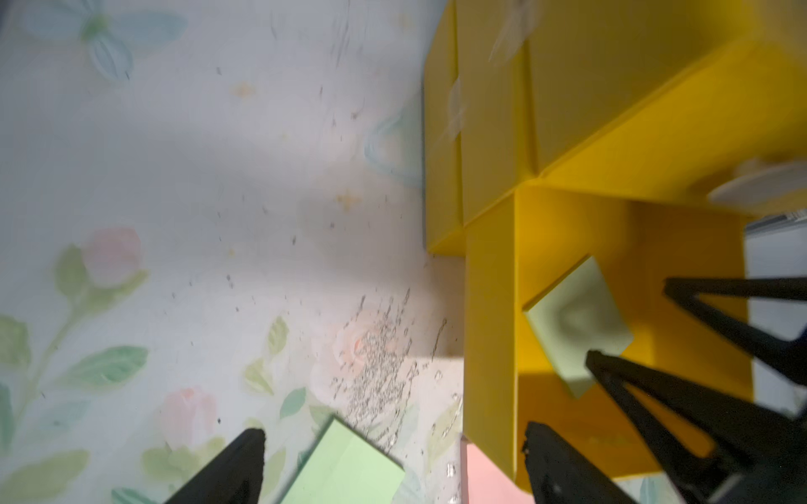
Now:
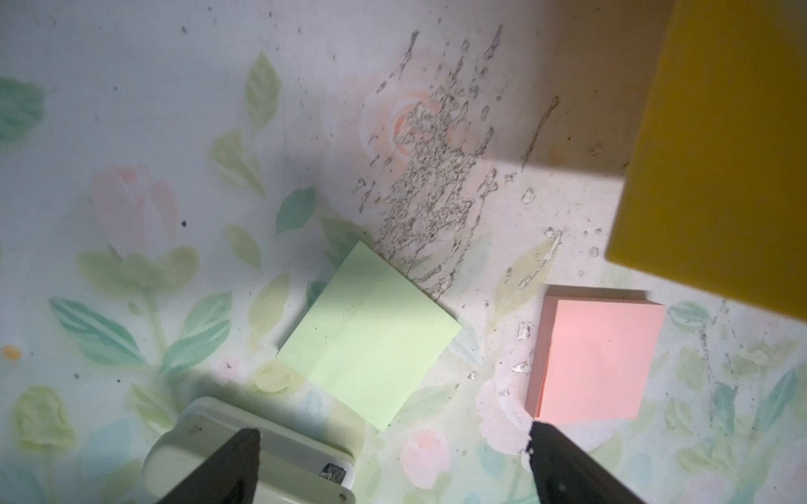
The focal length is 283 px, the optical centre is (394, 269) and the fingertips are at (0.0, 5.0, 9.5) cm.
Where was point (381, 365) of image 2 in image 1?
out of view
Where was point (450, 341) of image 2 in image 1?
[399, 485]
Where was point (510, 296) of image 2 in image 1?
[437, 444]
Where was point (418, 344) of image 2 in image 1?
[376, 491]
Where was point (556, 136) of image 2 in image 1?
[448, 339]
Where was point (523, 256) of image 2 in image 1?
[441, 415]
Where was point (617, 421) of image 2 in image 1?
out of view
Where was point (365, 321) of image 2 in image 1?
[338, 478]
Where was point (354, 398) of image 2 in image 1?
out of view
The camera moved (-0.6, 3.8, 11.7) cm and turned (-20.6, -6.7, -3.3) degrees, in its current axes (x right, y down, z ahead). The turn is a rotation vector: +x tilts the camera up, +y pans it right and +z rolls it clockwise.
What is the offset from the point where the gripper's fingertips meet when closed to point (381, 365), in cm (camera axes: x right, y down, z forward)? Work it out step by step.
Same point in image 1: out of view, so can't triangulate
Estimated depth ≈ 16.4 cm
Right of the camera ≈ -0.8 cm
Down from the camera ≈ 5.2 cm
From the fingertips = (right, down, depth) − fingertips = (-0.8, 5.2, 16.4) − (0.0, 5.0, 9.5) = (-0.8, 0.2, 6.9) cm
Between the fingers? no
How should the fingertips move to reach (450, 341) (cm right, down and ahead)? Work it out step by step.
Same point in image 1: (399, 485)
Lens distortion: small
With the camera's turn undone = (399, 485) rotated by (20.6, 6.7, 3.3) degrees = (421, 356)
Shift in x = 421 − 450 = -29 px
Pixels from centre = 421 − 394 = 27 px
Depth = (focal length × move right − pixels from centre × move ahead) / shift = (283 × (-0.6) − 27 × 11.7) / (-29) = (-169.8 − 315.9) / (-29) = -485.7 / (-29) = 16.7 cm
Right of the camera ≈ 3.3 cm
Down from the camera ≈ 4.0 cm
From the fingertips = (right, down, depth) − fingertips = (3.3, 4.0, 16.7) − (0.0, 5.0, 9.5) = (3.3, -1.0, 7.2) cm
Between the fingers? no
